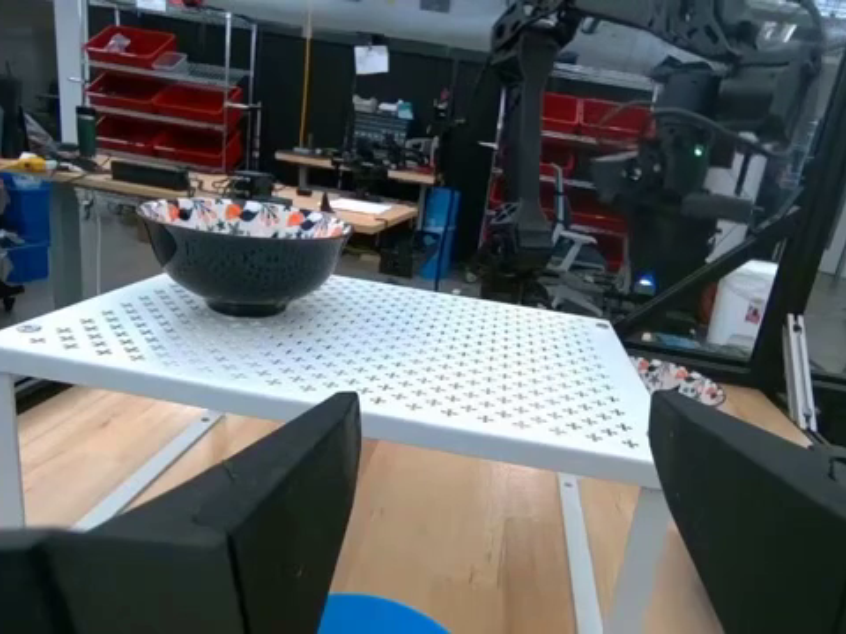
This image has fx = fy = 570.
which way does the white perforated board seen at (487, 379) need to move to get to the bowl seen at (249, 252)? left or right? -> Left
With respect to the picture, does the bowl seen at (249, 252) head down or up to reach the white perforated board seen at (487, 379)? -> Down
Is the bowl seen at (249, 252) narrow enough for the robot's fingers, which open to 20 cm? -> Yes
